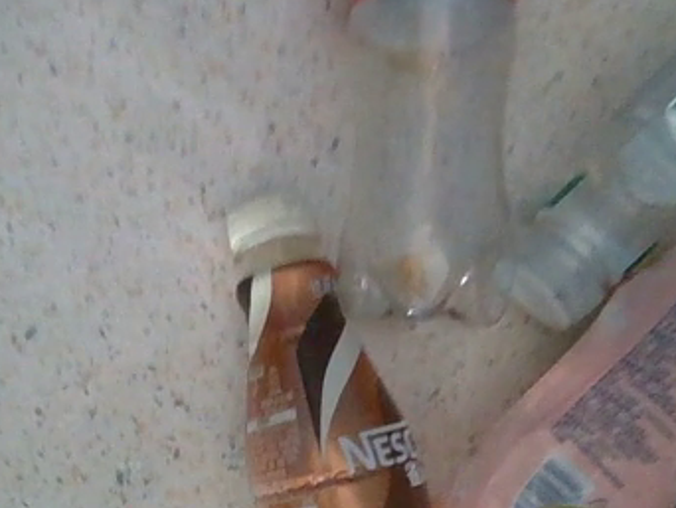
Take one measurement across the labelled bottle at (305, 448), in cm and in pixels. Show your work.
Physical size ≈ 5.3 cm
Edge pixels: (249, 461), (408, 426)
Size in the image = √((408 − 249)² + (461 − 426)²) = 163 px
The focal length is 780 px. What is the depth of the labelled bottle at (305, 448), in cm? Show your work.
Depth = focal length × physical size / size in the image = 780 × 5.3 / 163 = 25.4 cm
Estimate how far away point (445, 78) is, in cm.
27.4
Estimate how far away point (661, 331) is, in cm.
26.4
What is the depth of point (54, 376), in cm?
29.1
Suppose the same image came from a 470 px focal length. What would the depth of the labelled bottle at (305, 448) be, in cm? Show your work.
Depth = focal length × physical size / size in the image = 470 × 5.3 / 163 = 15.3 cm
